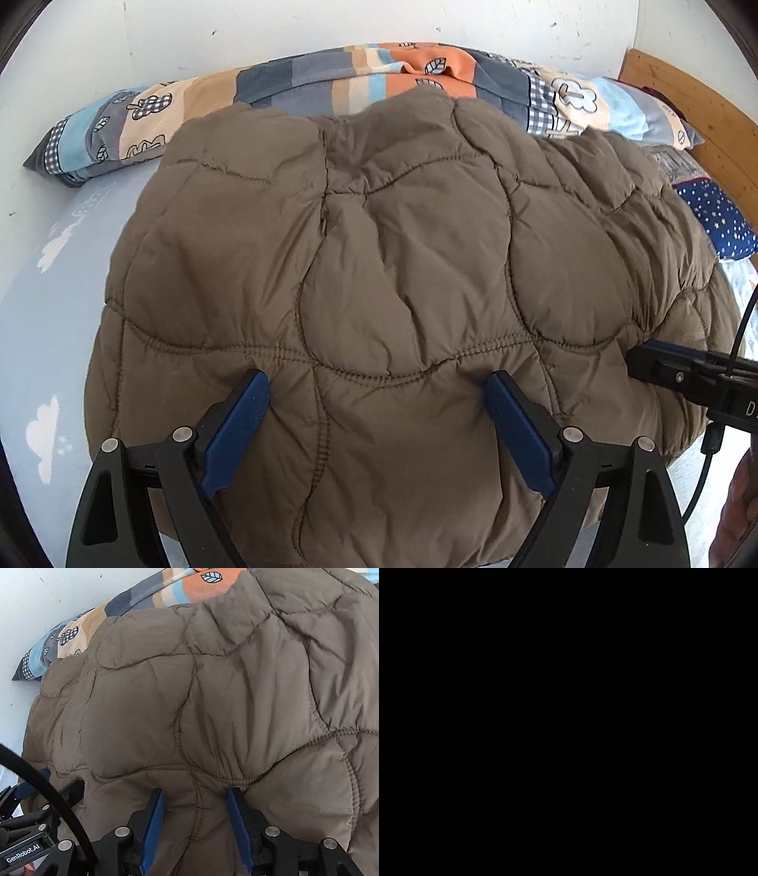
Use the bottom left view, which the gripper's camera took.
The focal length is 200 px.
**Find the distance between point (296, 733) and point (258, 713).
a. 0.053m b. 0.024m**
b

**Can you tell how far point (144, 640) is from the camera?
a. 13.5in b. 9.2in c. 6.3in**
c

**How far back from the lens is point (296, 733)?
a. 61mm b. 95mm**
b

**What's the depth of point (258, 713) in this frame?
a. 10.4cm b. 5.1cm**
a

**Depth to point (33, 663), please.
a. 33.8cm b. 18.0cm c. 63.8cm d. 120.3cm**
c

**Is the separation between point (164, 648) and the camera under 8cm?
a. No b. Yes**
a

